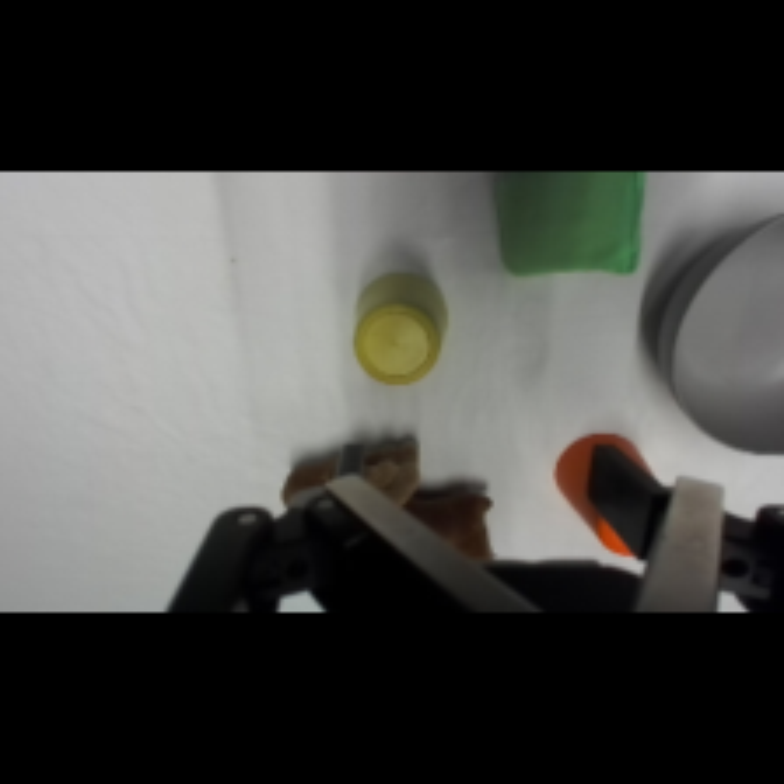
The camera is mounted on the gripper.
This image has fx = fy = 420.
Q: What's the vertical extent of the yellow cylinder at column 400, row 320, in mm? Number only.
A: 90
